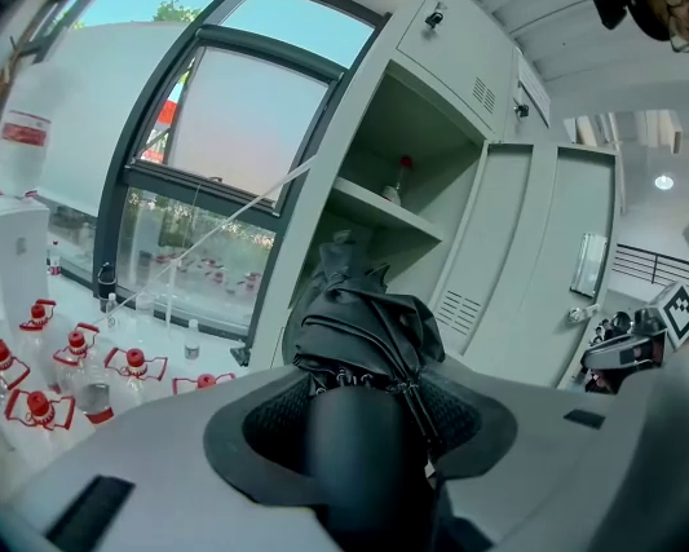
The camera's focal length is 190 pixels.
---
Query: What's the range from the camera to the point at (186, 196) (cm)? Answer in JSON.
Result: {"answer_cm": 77.7}
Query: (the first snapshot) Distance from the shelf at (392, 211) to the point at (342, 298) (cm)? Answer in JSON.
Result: {"answer_cm": 27.6}
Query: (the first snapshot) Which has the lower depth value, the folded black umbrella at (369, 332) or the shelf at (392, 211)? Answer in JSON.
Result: {"answer": "folded black umbrella"}
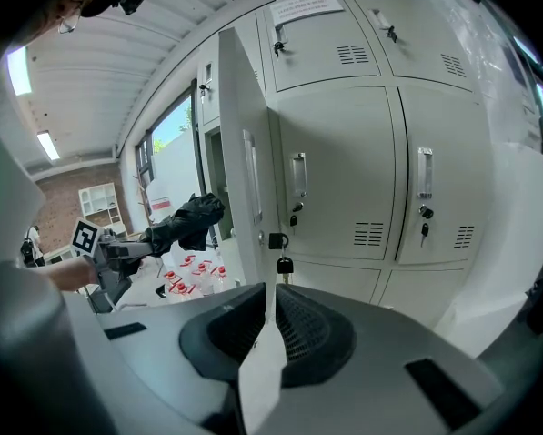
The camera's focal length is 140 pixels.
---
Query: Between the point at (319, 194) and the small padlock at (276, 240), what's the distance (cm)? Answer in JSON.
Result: {"answer_cm": 21.1}
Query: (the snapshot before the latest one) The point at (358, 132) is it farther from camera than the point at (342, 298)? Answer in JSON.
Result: {"answer": true}
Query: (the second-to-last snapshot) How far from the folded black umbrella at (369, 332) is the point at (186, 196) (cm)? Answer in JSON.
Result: {"answer_cm": 111.7}
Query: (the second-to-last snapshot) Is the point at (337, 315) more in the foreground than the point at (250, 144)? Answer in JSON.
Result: {"answer": true}
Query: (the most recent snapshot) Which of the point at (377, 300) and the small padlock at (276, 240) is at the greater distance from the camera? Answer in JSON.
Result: {"answer": "point at (377, 300)"}
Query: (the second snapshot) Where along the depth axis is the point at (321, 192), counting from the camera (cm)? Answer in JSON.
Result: {"answer_cm": 33.3}
